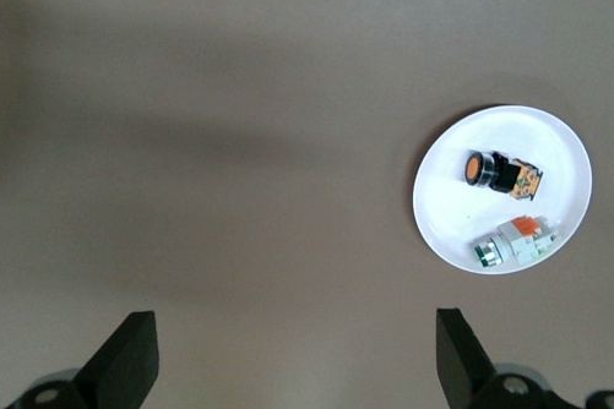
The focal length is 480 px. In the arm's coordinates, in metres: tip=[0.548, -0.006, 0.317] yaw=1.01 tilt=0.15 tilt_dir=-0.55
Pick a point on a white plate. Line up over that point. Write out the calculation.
White plate: pixel (456, 212)
Going straight down, the gripper lands at: (312, 121)
Gap right in the picture ~ 0.151 m
Gap up in the picture ~ -0.101 m
Picture right, in the arm's axes = (cos(yaw), sin(yaw)) = (cos(1.01), sin(1.01)) = (0.532, 0.847)
Picture up, in the arm's axes = (-sin(yaw), cos(yaw)) = (-0.847, 0.532)
Move = gap right * picture right + gap up * picture up = 0.151 * (0.532, 0.847) + (-0.101) * (-0.847, 0.532) = (0.166, 0.074) m
Target = tip + move = (0.548, -0.006) + (0.166, 0.074) = (0.714, 0.068) m
Distance to move = sqrt(0.166**2 + 0.074**2) = 0.182 m
Already lined up (within 0.02 m)? 0.182 >= 0.02, so no
